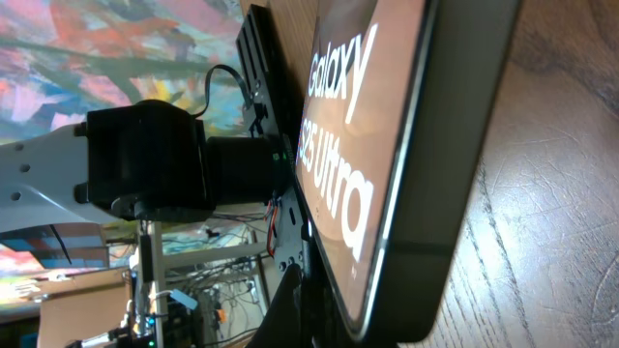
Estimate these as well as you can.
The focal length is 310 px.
**Given the spot at [25, 177] and the spot at [214, 276], return the one farther from the camera.**
spot at [214, 276]

**How far is it from the spot at [267, 268] over to the spot at [65, 312] in centimetres? Roughly is fine. Digits only.**
216

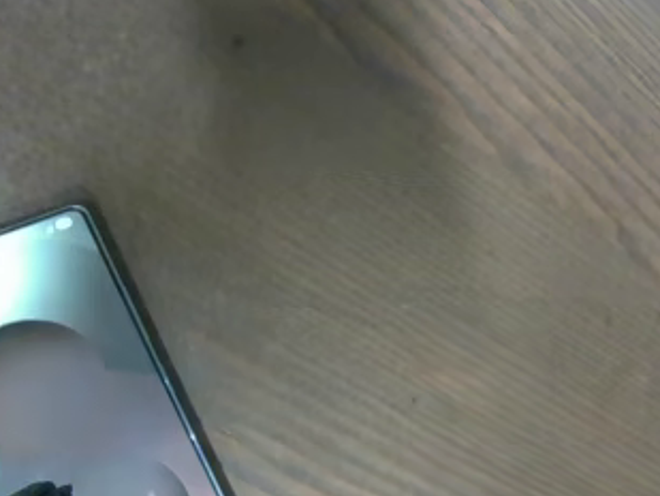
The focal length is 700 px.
**Given the spot at [276, 351] and the spot at [513, 33], return the one farther from the camera.**
spot at [513, 33]

**How far is it from the spot at [370, 236] over to the spot at [276, 351] in centimetres? Roughly is fine. Digits only.**
6

